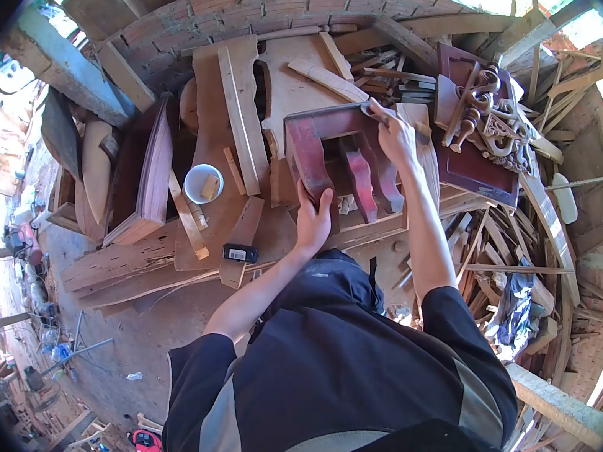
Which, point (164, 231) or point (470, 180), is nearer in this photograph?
point (470, 180)

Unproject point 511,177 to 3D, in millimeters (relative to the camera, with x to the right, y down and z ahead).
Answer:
(856, -208, 656)

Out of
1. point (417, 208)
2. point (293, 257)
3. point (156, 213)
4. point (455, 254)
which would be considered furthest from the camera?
point (455, 254)

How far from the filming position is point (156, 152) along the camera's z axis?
0.687 meters

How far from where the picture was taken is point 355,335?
0.300 metres

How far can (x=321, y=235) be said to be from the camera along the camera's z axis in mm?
469

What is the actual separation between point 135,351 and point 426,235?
2.209 metres

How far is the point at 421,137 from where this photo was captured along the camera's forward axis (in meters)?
0.681

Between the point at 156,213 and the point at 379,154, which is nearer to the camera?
the point at 379,154

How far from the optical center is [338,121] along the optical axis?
0.486 metres

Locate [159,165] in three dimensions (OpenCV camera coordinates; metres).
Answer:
(-0.498, -0.213, 0.691)

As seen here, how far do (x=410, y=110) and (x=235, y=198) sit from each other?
0.668 m

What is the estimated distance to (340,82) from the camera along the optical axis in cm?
75.1

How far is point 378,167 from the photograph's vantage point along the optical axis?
50.5 cm

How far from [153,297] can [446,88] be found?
5.611ft

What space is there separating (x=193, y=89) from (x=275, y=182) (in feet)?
1.689

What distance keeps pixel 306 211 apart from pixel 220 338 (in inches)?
11.93

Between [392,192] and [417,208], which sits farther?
[392,192]

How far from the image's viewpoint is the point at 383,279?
1700 millimetres

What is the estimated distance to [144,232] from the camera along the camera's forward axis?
69.0cm

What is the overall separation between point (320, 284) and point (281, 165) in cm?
39.1

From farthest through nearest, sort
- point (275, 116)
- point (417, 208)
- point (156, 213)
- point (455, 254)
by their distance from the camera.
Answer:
point (455, 254)
point (275, 116)
point (156, 213)
point (417, 208)

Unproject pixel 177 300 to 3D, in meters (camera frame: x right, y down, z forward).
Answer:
(-0.927, 0.543, 1.506)
